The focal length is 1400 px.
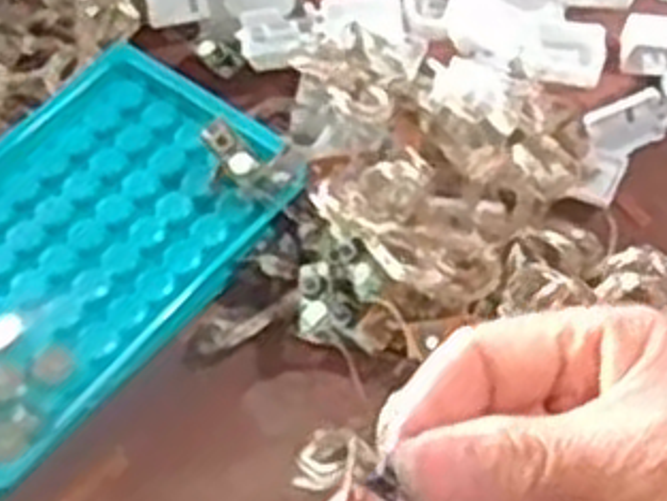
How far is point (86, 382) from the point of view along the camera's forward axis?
0.41m

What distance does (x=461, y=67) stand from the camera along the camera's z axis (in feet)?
1.51

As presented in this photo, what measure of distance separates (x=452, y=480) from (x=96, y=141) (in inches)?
8.83

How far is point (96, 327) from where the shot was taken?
1.399 ft

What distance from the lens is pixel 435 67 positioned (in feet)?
1.52

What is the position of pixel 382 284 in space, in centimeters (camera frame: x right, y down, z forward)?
(1.5, 1.0, 40.5)

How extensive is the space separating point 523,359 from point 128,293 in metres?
0.15

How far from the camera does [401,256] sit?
0.40 m

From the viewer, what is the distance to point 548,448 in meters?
0.29

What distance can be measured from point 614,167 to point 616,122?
0.02 meters

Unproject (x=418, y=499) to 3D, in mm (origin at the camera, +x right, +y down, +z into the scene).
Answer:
(18, 50, 288)

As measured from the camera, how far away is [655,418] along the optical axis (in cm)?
29.5

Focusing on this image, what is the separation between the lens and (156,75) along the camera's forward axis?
479 mm

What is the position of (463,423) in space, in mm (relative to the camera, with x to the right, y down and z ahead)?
(28, 36, 298)

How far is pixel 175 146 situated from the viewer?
1.518 feet
